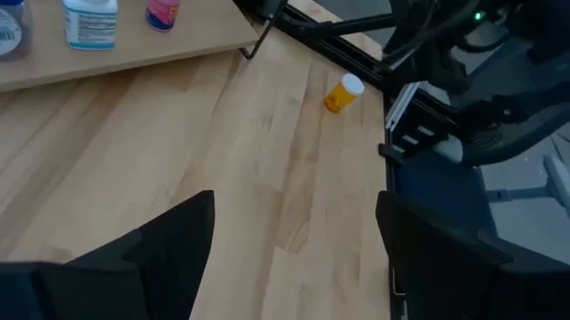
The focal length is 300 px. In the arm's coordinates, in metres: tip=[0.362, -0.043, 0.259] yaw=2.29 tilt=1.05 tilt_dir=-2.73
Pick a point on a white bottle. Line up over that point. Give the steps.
White bottle: pixel (90, 6)
Where the gripper would land: (160, 311)
Gap right in the picture ≈ -0.146 m
Gap up in the picture ≈ 0.249 m
Picture right, in the arm's axes = (cos(yaw), sin(yaw)) = (cos(2.29), sin(2.29)) = (-0.659, 0.752)
Picture up, in the arm's axes = (-sin(yaw), cos(yaw)) = (-0.752, -0.659)
Move = gap right * picture right + gap up * picture up = -0.146 * (-0.659, 0.752) + 0.249 * (-0.752, -0.659) = (-0.091, -0.274) m
Target = tip + move = (0.362, -0.043) + (-0.091, -0.274) = (0.271, -0.317) m
Distance to move = sqrt((-0.091)^2 + (-0.274)^2) = 0.289 m
Lined up before moving (within 0.02 m)? 0.289 >= 0.02, so no
